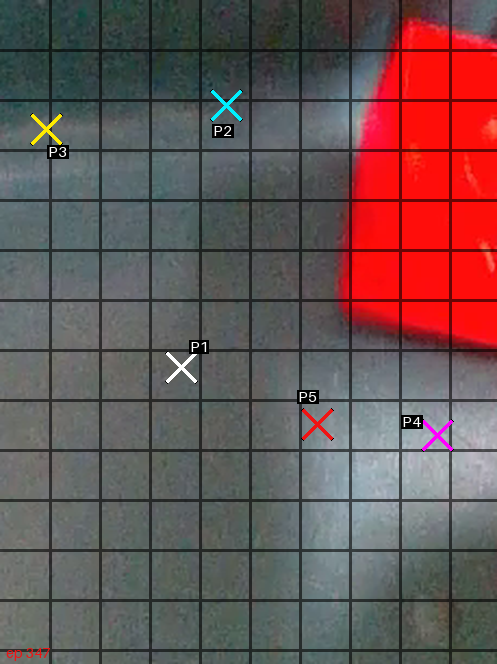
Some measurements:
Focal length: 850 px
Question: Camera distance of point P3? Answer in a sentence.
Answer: I'd estimate 11.1 cm.

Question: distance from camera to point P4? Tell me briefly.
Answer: Somewhere near 10.7 cm.

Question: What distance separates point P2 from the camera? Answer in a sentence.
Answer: I'd say 11.5 cm.

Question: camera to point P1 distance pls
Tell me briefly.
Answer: 10.5 cm.

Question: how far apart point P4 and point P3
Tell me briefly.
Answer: Roughly 6.4 cm in a straight line.

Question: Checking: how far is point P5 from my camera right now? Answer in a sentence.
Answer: I'd estimate 10.5 cm.

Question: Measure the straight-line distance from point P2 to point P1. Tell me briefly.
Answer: ~3.7 cm

